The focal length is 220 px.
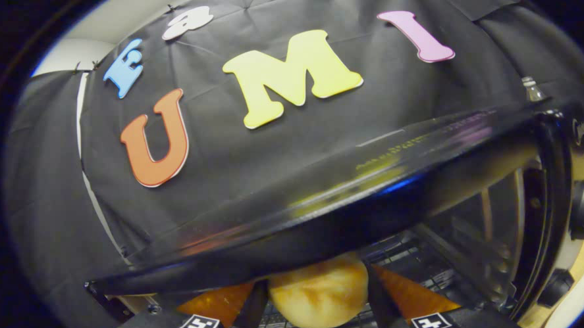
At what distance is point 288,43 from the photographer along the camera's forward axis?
1.864ft

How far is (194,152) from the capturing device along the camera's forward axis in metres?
0.565

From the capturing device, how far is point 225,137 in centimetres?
55.7

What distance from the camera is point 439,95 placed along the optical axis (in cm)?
46.3

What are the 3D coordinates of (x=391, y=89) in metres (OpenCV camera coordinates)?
(0.260, -0.239, 0.493)

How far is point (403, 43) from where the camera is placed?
1.593 feet

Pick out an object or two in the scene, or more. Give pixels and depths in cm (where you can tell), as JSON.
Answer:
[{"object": "open black electric oven", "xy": [484, 210]}, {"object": "round golden bun", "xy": [318, 292], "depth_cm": 9.4}]

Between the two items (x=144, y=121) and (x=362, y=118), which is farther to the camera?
(x=144, y=121)

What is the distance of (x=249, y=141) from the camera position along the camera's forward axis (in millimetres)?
549

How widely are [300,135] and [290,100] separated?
119mm

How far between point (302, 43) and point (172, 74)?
0.459 meters

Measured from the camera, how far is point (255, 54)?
1.897ft

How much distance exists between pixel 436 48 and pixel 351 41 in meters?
0.284

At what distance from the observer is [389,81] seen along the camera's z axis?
0.496m

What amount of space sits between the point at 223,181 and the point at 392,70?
0.591 meters

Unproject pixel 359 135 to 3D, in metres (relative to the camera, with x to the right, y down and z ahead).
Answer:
(0.165, -0.083, 0.501)

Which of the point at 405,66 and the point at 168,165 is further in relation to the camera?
the point at 168,165
